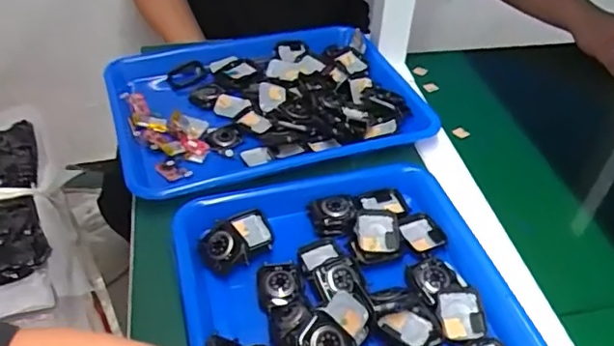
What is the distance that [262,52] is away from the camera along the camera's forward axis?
0.702 meters

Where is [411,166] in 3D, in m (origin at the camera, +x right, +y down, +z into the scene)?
(0.104, -0.006, 0.548)

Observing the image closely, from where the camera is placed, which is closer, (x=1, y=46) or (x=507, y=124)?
(x=507, y=124)

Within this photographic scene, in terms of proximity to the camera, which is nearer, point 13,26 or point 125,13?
point 125,13

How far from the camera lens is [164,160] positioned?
1.851 feet

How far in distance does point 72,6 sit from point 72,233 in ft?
2.311

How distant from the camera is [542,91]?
0.830 metres

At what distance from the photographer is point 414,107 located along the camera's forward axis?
63.0 cm

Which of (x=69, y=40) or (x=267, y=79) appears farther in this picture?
(x=69, y=40)

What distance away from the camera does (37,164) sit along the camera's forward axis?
693 millimetres

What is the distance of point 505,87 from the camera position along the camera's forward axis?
32.66 inches

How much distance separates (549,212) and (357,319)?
59.6 centimetres

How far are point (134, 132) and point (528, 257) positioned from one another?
66.6 centimetres

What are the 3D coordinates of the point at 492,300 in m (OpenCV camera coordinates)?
(0.151, 0.103, 0.449)

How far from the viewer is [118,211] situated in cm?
144.5

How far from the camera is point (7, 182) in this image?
2.132ft

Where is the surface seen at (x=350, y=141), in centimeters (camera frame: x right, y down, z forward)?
(4.6, -3.3, 57.4)

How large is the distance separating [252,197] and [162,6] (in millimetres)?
704

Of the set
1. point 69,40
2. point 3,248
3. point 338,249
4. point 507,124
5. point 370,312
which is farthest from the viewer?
point 69,40

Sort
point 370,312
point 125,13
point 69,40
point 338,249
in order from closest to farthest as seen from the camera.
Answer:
point 370,312
point 338,249
point 125,13
point 69,40

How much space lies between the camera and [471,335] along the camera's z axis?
17.10 inches

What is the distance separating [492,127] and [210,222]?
1.774 ft

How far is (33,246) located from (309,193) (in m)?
0.313
